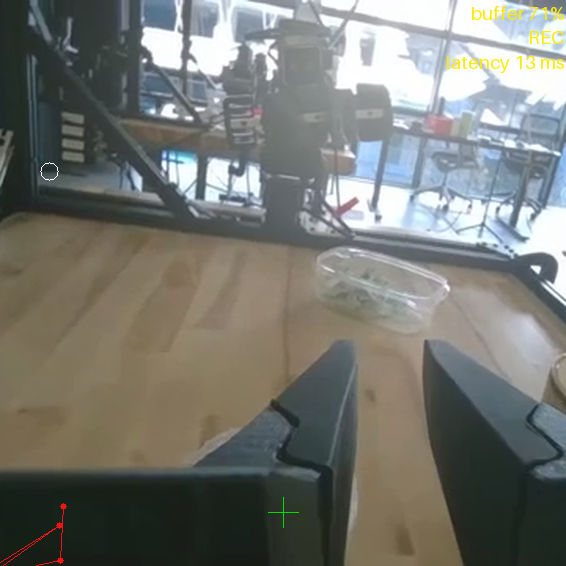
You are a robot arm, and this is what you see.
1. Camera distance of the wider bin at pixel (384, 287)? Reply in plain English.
Seen from the camera, the wider bin at pixel (384, 287) lies at a depth of 54.6 centimeters.
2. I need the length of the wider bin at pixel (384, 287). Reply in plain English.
Physically, the wider bin at pixel (384, 287) is about 13.9 centimeters in length.
